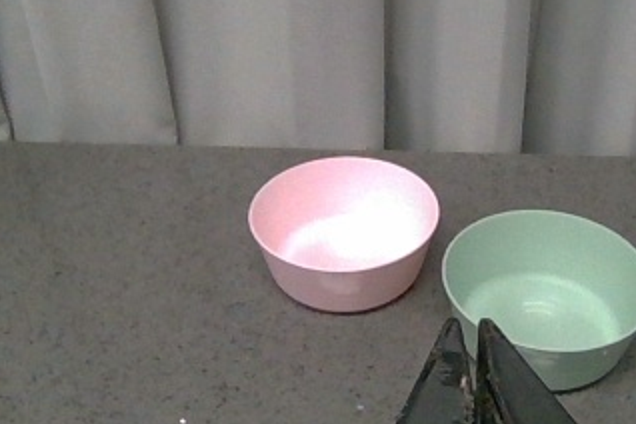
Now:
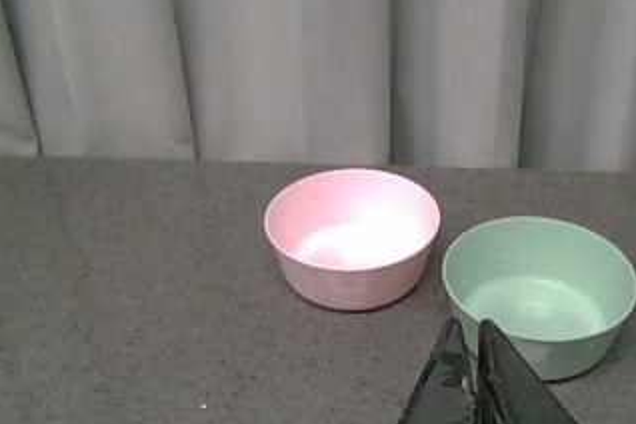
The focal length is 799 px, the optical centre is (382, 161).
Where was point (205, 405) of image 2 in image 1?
[184, 419]
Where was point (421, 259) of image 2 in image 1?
[418, 256]
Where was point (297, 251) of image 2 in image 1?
[284, 248]
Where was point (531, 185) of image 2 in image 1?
[535, 171]
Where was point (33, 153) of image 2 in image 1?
[4, 138]
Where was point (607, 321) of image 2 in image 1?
[621, 325]
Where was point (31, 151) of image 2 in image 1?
[2, 135]
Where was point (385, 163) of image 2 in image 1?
[379, 147]
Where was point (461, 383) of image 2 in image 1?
on the gripper
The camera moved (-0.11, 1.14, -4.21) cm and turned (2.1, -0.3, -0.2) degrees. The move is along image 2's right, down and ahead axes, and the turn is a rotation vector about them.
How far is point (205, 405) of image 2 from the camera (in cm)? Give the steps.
Same point in image 1: (184, 419)
Lens distortion: small
Without the rotation = (184, 419) rotated by (-2.1, 0.3, 0.2) degrees = (185, 451)
Parallax in y = 451 - 405 = 46 px
Pixels from centre = 451 - 161 = 290 px
Depth = (focal length · move down - pixels from centre · move ahead) / parallax = (799 · 1.14 - 290 · (-4.21)) / 46 = (910.86 - (-1220.9)) / 46 = 2131.76 / 46 = 46.3 cm
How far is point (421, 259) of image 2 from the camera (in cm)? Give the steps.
Same point in image 1: (418, 256)
Lens distortion: small
Without the rotation = (418, 256) rotated by (-2.1, 0.3, 0.2) degrees = (422, 286)
Parallax in y = 286 - 259 = 27 px
Pixels from centre = 286 - 161 = 125 px
Depth = (focal length · move down - pixels from centre · move ahead) / parallax = (799 · 1.14 - 125 · (-4.21)) / 27 = (910.86 - (-526.25)) / 27 = 1437.11 / 27 = 53.2 cm
